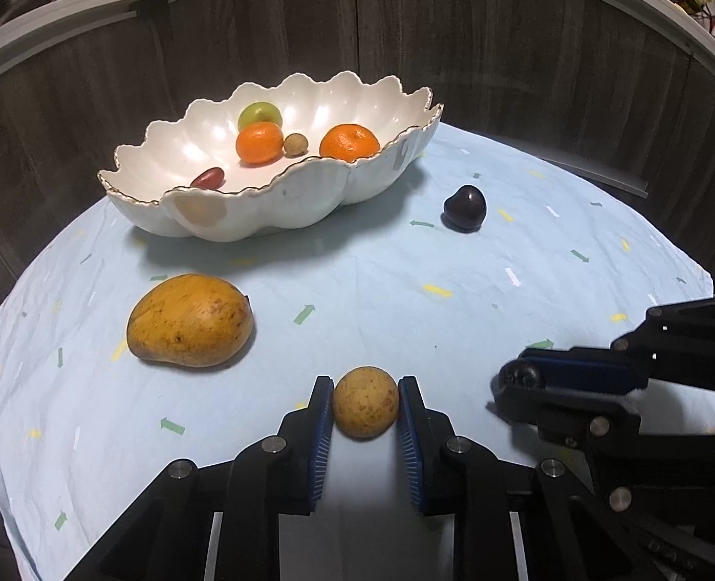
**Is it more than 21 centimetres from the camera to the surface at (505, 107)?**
Yes.

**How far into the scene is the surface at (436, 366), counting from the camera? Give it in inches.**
Estimated at 5.4 inches.

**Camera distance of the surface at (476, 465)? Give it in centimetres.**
Around 6.5 centimetres.

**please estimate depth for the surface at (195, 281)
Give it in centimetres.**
Approximately 13.7 centimetres.

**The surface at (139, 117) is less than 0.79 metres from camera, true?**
Yes.

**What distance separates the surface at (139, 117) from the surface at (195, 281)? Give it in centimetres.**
About 52.1 centimetres.

